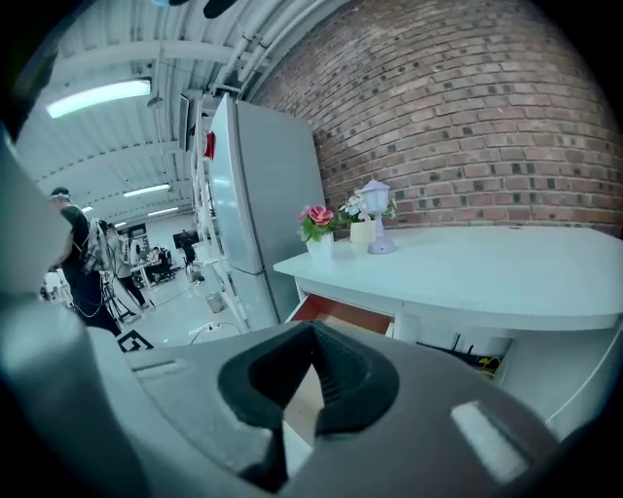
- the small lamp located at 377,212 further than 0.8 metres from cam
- No
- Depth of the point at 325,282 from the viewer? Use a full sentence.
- Measured from the camera, the point at 325,282 is 0.287 metres away.
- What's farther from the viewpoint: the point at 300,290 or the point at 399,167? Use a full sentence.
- Of the point at 300,290 and the point at 399,167, the one farther from the camera is the point at 399,167.
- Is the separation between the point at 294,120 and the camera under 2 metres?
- Yes
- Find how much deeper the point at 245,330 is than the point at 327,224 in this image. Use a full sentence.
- How much farther the point at 245,330 is than the point at 327,224 from the camera: 0.707 metres.
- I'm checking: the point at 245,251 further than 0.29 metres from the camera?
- Yes
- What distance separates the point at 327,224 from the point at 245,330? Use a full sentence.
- The direct distance between the point at 327,224 and the point at 245,330 works out to 1.166 metres.
